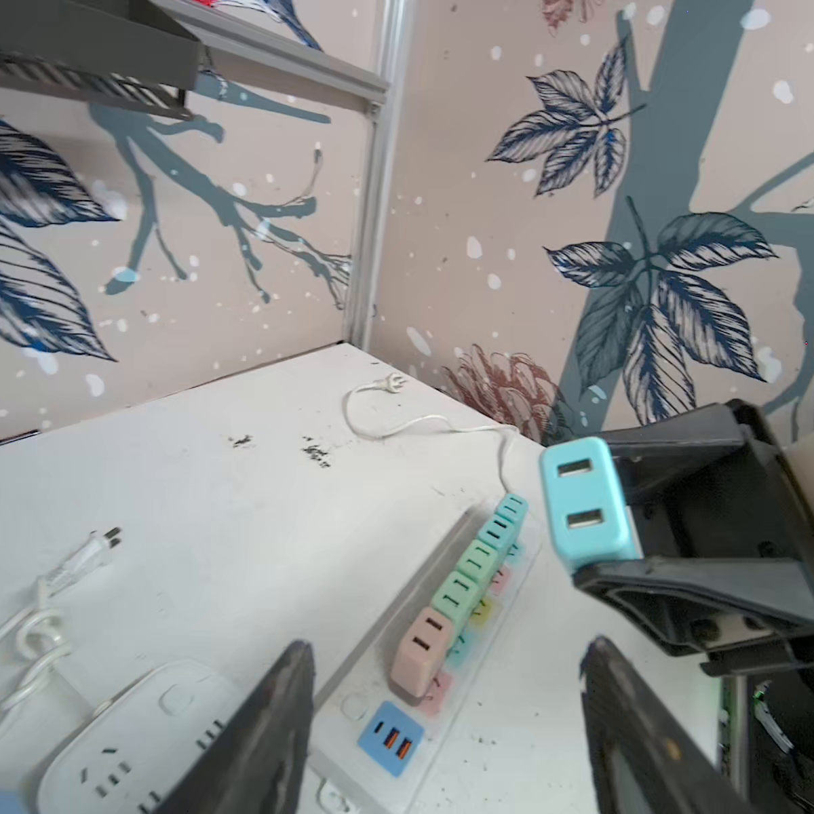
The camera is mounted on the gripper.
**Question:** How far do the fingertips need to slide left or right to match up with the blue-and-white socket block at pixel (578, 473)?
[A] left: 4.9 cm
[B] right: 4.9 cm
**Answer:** [B]

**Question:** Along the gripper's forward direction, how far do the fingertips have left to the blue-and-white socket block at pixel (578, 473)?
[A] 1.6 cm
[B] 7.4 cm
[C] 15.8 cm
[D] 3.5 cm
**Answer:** [B]

